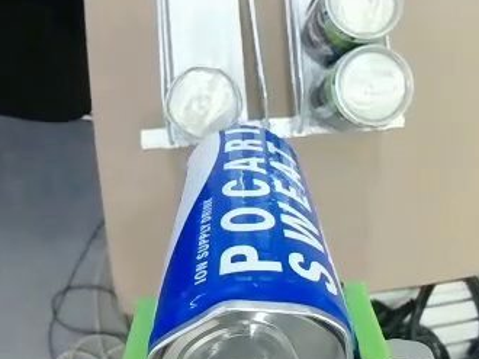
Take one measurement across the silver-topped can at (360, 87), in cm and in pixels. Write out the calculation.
Actual span ~ 5.2 cm
Opposite edges: (359, 49), (362, 127)
Span in pixels = sqrt((362 - 359)**2 + (127 - 49)**2) = 78 px
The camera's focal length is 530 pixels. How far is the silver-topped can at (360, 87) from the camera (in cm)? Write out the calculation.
Distance = focal length * actual span / span in pixels = 530 * 5.2 / 78 = 35.3 cm
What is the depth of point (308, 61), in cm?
47.9
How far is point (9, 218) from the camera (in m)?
1.40
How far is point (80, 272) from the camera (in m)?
1.39
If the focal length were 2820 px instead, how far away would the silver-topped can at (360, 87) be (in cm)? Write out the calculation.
Distance = focal length * actual span / span in pixels = 2820 * 5.2 / 78 = 188.0 cm
